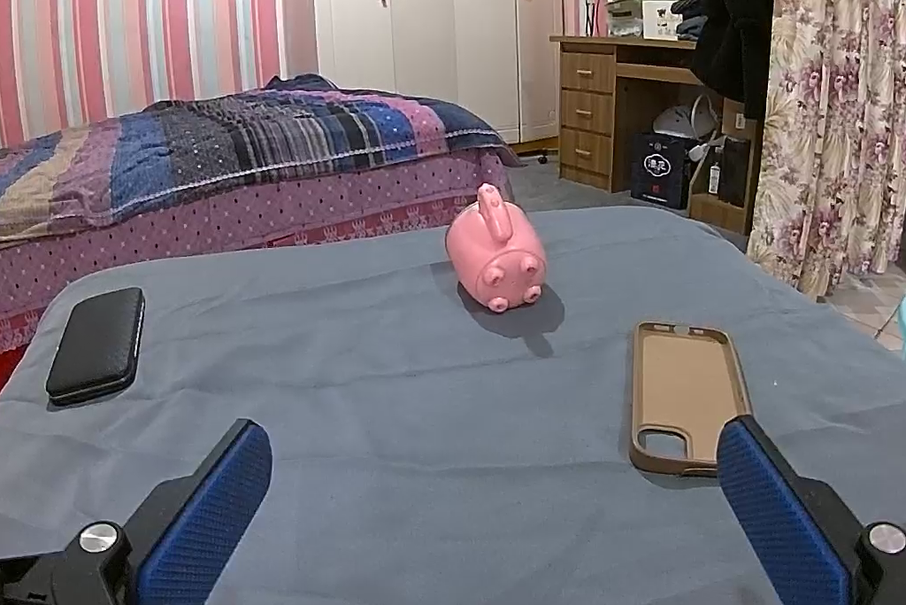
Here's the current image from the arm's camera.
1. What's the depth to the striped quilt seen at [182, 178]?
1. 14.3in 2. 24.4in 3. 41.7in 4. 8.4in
3. 41.7in
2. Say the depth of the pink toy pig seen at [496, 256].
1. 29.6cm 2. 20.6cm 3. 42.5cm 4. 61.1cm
3. 42.5cm
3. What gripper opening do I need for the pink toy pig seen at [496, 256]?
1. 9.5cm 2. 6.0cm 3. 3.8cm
1. 9.5cm
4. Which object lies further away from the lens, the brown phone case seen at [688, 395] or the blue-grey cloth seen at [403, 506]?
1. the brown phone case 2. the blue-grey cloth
1. the brown phone case
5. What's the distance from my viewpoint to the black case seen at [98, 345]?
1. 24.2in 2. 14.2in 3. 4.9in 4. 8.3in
2. 14.2in
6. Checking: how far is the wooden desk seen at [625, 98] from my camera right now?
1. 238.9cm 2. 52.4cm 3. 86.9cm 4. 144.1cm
1. 238.9cm
